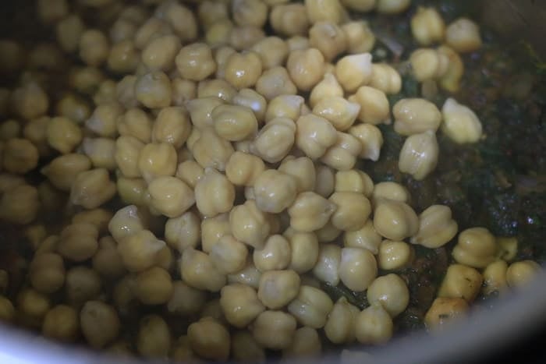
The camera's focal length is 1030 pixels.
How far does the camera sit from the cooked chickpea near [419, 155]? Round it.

Approx. 27 centimeters

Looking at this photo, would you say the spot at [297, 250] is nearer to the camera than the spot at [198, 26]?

Yes

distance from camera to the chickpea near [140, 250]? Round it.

Approx. 25 centimeters

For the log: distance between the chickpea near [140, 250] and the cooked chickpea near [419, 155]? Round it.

Approx. 8 centimeters

